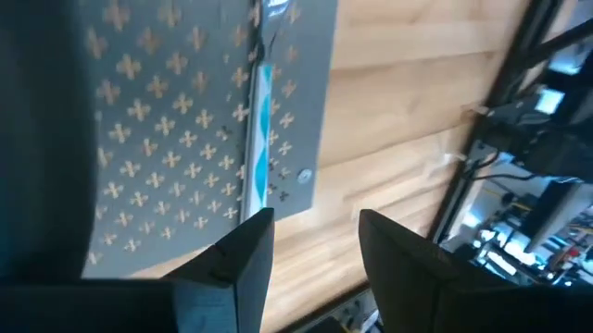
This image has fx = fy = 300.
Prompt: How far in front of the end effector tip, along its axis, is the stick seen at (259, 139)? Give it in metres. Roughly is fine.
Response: 0.04m

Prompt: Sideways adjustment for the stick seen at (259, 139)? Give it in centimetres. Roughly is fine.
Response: left: 3cm

